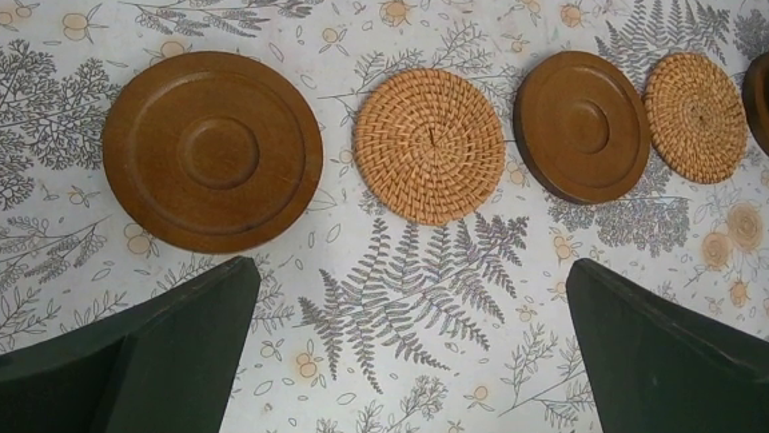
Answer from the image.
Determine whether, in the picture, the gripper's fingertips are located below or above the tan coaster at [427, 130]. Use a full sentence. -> In the picture, the gripper's fingertips are below the tan coaster at [427, 130].
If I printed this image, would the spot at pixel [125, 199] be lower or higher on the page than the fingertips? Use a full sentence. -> In the image, the spot at pixel [125, 199] appears higher than the fingertips.
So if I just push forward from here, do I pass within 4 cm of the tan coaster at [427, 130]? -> No
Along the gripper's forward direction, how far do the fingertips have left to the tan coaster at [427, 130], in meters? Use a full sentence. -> The forward distance from the fingertips along the tool axis to the tan coaster at [427, 130] is 0.16 m.
